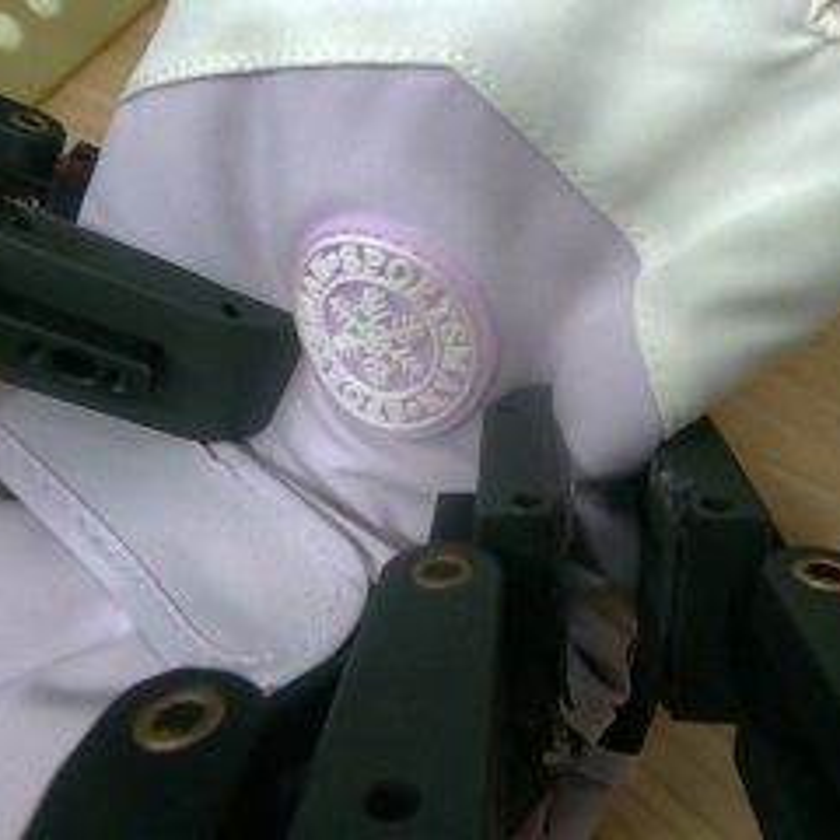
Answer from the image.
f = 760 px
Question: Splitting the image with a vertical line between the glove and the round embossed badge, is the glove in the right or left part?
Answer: right

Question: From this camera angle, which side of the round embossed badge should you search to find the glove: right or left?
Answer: right

